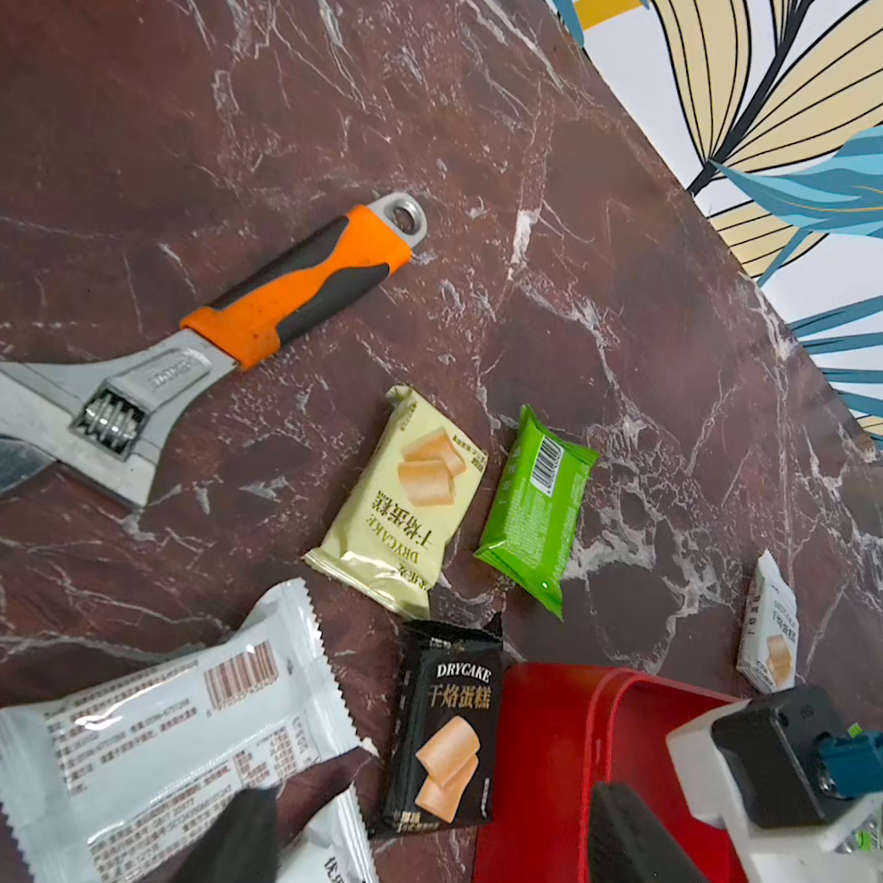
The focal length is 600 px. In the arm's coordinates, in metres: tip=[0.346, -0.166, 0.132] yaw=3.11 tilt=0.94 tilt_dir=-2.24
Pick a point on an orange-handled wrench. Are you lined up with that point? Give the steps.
Orange-handled wrench: at (133, 383)
Going straight down, the gripper lands at: (205, 729)
Gap right in the image ≈ -0.027 m
Gap up in the image ≈ 0.094 m
Image right, in the arm's axes = (cos(yaw), sin(yaw)) = (cos(3.11), sin(3.11)) = (-1.000, 0.032)
Image up, in the arm's axes = (-sin(yaw), cos(yaw)) = (-0.032, -1.000)
Move = gap right × image right + gap up × image up = -0.027 × (-1.000, 0.032) + 0.094 × (-0.032, -1.000) = (0.024, -0.095) m
Target = tip + move = (0.346, -0.166) + (0.024, -0.095) = (0.370, -0.261) m
Distance to move = √(0.024² + (-0.095)²) = 0.098 m
Lined up (within 0.02 m)? 0.098 ≥ 0.02, so no
